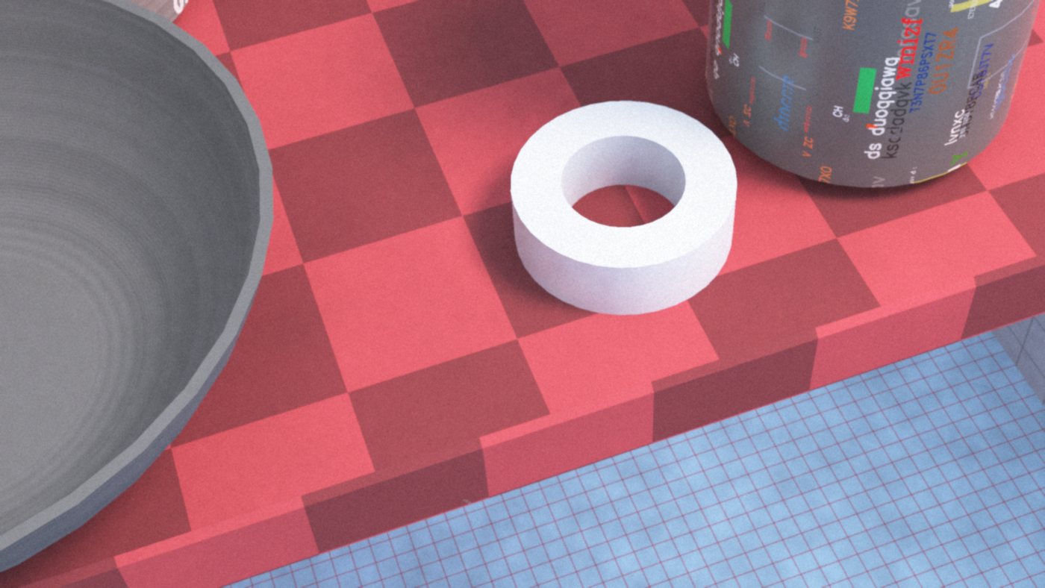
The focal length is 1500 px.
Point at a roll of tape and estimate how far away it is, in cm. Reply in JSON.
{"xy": [623, 255], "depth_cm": 36.9}
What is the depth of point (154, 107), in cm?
38.6
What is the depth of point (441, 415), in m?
0.365
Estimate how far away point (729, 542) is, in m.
1.399
